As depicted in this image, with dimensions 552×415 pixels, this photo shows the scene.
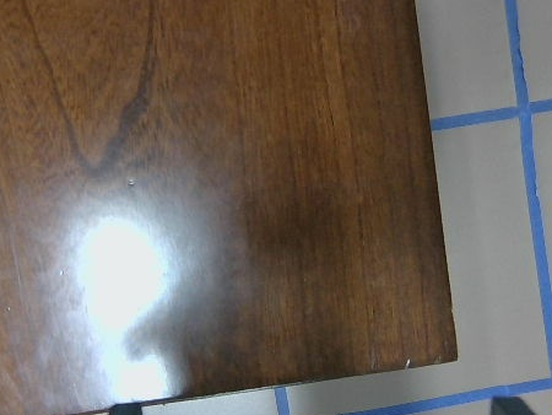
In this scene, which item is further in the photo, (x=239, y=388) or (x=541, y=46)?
(x=541, y=46)

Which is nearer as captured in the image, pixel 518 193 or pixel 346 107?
pixel 346 107

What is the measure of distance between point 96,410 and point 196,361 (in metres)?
0.056

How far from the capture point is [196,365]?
0.280m

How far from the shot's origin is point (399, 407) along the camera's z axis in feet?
1.688

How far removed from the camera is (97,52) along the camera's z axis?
265mm

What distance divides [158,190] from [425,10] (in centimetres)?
32.3

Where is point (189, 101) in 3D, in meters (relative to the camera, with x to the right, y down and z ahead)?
(-0.041, -0.050, 0.269)

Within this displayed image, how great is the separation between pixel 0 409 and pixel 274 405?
0.915ft

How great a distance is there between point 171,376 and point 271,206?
9.8 centimetres

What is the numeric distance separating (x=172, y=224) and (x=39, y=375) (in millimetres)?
99

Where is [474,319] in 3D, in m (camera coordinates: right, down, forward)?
(0.177, 0.101, 0.510)

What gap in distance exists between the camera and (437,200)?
279 millimetres

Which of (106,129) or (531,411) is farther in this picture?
(106,129)

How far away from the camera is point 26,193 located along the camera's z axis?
270 millimetres

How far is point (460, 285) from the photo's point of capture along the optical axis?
0.507 metres

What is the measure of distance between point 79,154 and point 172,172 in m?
0.045

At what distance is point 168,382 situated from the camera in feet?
0.921

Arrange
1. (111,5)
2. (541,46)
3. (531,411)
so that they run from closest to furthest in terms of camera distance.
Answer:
(531,411) → (111,5) → (541,46)

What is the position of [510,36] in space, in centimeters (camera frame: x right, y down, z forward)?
(20.2, -14.7, 48.8)

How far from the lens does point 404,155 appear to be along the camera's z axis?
0.899ft

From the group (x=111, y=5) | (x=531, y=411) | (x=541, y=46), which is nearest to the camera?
(x=531, y=411)

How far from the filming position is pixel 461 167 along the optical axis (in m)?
0.497
